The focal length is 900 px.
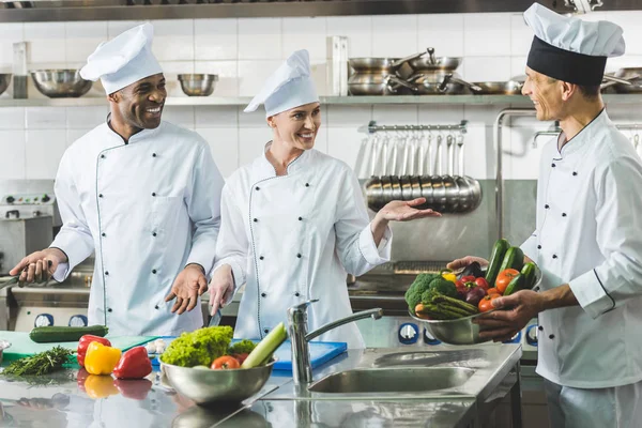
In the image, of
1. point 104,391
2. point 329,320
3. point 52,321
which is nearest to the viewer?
point 104,391

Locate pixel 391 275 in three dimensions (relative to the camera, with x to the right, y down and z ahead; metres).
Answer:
(0.39, 0.34, 5.05)

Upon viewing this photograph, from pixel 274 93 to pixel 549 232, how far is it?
1165 mm

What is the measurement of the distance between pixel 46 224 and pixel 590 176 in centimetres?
352

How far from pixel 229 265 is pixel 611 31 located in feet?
5.09

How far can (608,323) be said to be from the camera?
278 cm

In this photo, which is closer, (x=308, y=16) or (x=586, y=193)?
(x=586, y=193)

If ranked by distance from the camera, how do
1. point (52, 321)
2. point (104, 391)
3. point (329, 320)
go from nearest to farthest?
point (104, 391)
point (329, 320)
point (52, 321)

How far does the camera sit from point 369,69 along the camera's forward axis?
4.91 m

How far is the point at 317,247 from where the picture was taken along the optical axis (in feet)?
11.2

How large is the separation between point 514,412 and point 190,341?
4.10 ft

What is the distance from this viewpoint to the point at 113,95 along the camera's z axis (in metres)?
3.61

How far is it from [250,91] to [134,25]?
2.71 feet

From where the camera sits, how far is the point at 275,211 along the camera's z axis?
3451 millimetres

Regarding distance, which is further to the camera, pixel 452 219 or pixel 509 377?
pixel 452 219

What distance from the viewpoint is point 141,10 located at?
5188mm

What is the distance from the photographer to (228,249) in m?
3.48

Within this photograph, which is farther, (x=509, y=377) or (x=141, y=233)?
(x=141, y=233)

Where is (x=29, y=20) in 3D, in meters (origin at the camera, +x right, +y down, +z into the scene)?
(-1.73, -1.15, 5.36)

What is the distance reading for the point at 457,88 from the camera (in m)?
4.89

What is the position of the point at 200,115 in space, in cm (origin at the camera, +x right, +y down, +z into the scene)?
(-71, -59, 535)

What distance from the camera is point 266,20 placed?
5270 millimetres

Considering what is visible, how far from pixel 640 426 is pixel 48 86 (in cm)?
378
